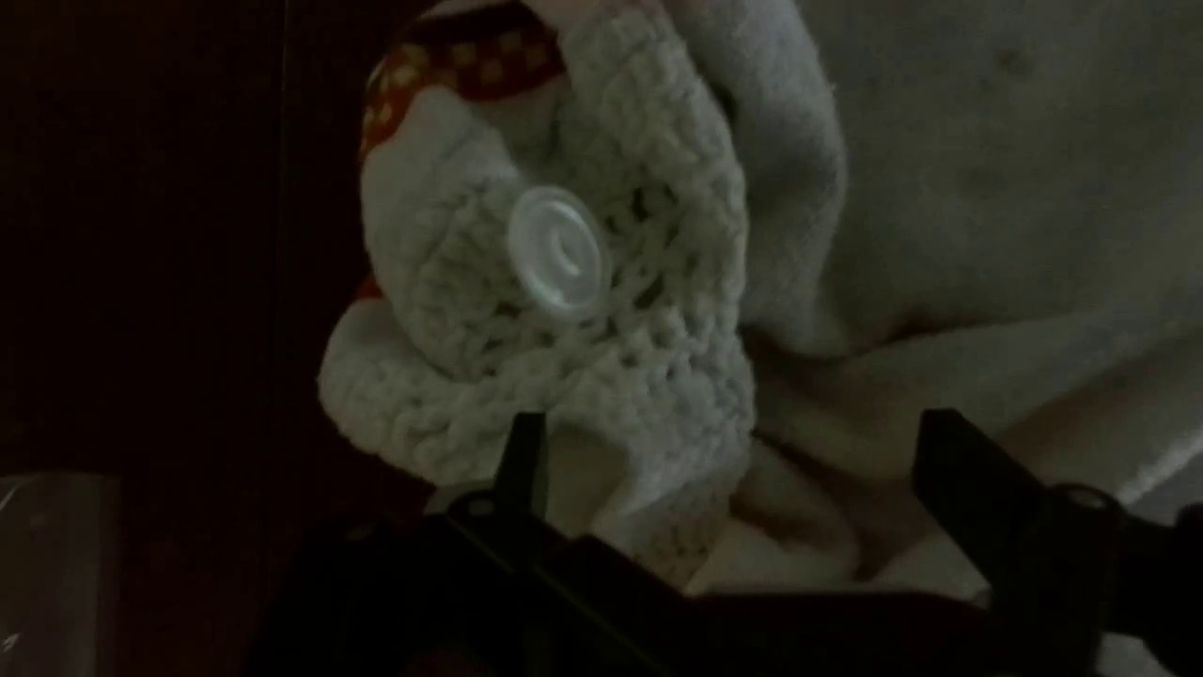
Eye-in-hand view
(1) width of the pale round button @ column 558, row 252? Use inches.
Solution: I'd estimate 0.9 inches.
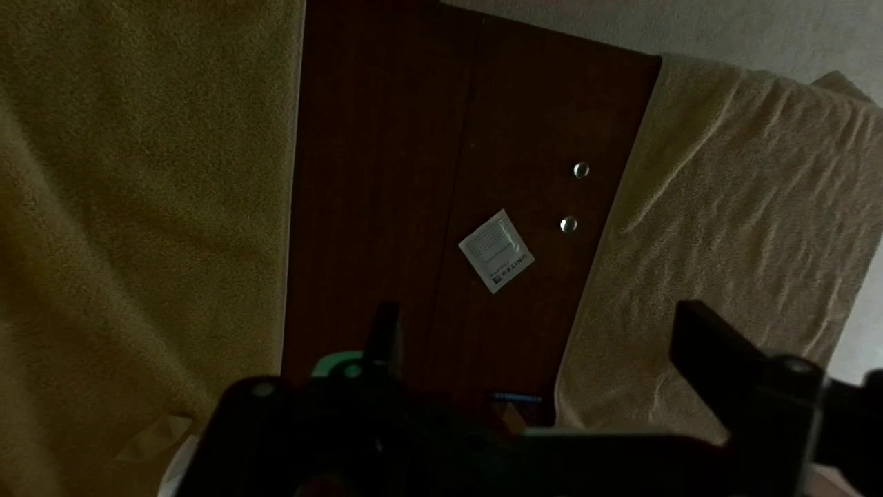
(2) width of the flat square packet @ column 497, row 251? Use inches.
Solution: I'd estimate 2.5 inches.
